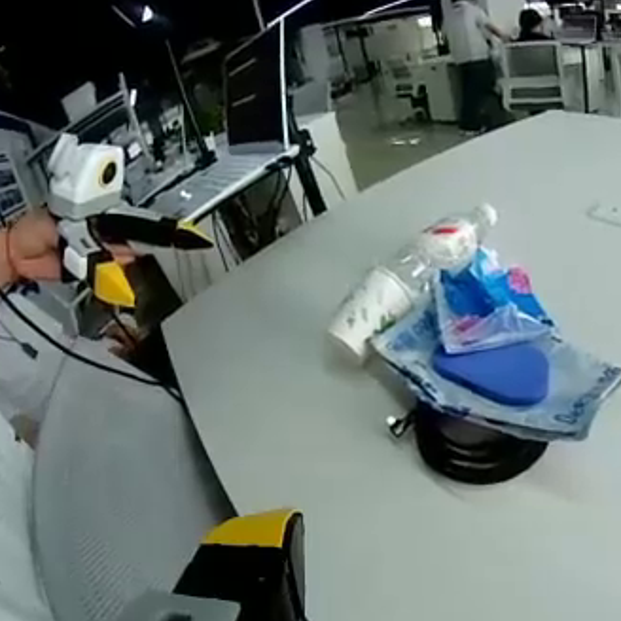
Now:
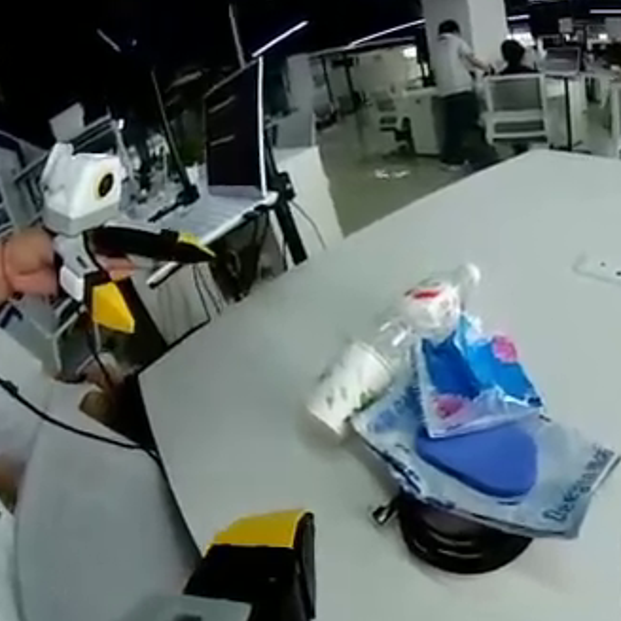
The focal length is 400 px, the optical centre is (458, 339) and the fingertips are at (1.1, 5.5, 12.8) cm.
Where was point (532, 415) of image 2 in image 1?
[545, 335]
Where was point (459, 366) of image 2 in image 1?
[475, 292]
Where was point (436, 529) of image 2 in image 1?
[452, 440]
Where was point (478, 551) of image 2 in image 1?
[492, 461]
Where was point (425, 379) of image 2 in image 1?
[442, 304]
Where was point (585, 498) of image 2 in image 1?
[595, 405]
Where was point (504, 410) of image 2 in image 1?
[518, 327]
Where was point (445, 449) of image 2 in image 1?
[461, 364]
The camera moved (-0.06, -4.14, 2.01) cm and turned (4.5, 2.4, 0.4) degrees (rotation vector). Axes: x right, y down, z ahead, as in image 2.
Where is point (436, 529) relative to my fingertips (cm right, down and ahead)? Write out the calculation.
Match in image 1: (452, 440)
Lens distortion: too large to triangulate
Depth: about 27.7 cm
Right of the camera: about -1.7 cm
Down from the camera: about 14.3 cm
From the fingertips = (right, down, depth) - fingertips = (-1.7, 14.3, 27.7) - (1.1, 5.5, 12.8) = (-2.8, 8.8, 14.9) cm
Between the fingers? no
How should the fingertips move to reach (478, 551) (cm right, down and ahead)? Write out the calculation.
Match in image 1: (492, 461)
Lens distortion: too large to triangulate
Depth: about 26.1 cm
Right of the camera: about 1.4 cm
Down from the camera: about 15.5 cm
From the fingertips = (right, down, depth) - fingertips = (1.4, 15.5, 26.1) - (1.1, 5.5, 12.8) = (0.3, 10.0, 13.3) cm
Between the fingers? no
